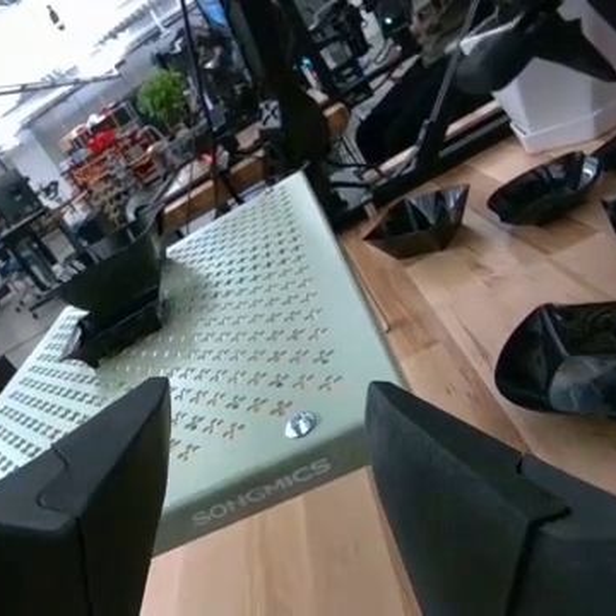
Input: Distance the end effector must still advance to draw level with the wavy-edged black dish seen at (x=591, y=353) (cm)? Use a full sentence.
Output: In the gripper's forward direction, the gap from the tips to the wavy-edged black dish seen at (x=591, y=353) measures 17.9 centimeters.
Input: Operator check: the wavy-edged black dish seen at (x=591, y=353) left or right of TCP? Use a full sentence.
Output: To bring the tool in line with the wavy-edged black dish seen at (x=591, y=353), nudge it right.
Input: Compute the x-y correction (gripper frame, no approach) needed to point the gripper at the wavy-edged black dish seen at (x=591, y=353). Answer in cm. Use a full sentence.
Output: The sideways and vertical offset from the gripper's axis to the wavy-edged black dish seen at (x=591, y=353) is 18.8 centimeters right and 6.9 centimeters down.
